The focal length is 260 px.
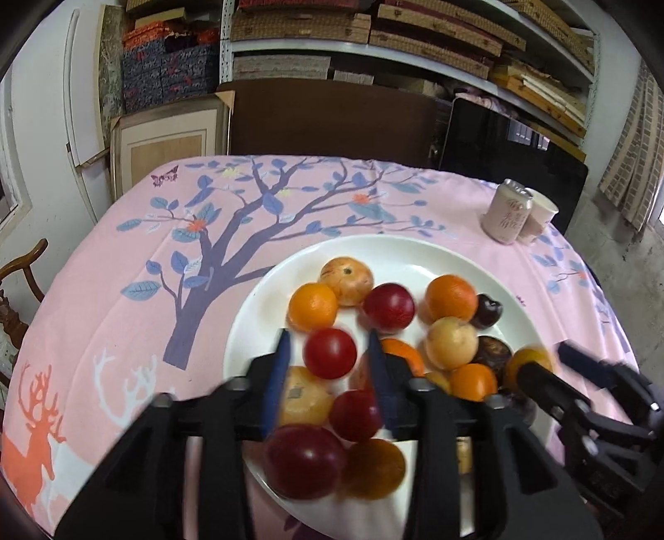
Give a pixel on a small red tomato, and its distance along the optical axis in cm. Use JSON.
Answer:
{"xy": [331, 353], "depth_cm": 13.2}

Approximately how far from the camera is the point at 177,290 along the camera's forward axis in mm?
211

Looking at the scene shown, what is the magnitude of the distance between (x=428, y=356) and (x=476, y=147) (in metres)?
1.007

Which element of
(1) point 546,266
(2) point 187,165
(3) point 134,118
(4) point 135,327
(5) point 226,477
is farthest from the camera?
(3) point 134,118

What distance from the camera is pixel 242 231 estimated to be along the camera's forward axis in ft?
0.907

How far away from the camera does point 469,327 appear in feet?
0.531

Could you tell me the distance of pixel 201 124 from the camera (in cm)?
80.0

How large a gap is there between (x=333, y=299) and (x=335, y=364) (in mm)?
58

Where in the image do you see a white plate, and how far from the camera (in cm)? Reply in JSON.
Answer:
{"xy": [266, 299], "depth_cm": 18.4}

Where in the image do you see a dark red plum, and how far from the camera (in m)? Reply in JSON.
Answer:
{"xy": [389, 308], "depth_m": 0.178}

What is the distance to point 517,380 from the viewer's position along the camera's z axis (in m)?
0.120

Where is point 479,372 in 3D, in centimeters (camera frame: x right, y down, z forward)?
(10.1, 6.6, 14.0)

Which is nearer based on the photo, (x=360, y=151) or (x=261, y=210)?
(x=261, y=210)

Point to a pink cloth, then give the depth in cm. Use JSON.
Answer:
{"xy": [125, 258], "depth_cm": 22.5}

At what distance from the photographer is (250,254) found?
252 mm

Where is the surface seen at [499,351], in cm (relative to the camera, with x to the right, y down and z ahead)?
(13.5, 6.1, 16.2)

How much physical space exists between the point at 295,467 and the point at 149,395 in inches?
5.17

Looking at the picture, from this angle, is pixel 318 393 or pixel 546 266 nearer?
pixel 318 393

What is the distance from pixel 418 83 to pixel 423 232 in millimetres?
927

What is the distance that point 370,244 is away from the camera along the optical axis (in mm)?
240

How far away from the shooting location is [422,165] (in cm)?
98.6
